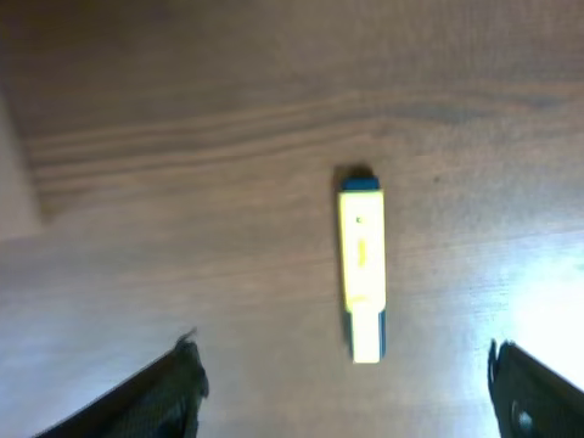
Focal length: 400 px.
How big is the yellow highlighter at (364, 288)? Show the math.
Actual size ≈ 12.0 cm
Edge pixels: (359, 176), (369, 363)
Size in the image = √((369 - 359)² + (363 - 176)²) = 187 px
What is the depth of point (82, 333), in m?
0.275
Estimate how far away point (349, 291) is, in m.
0.243
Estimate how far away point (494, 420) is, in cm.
27.3
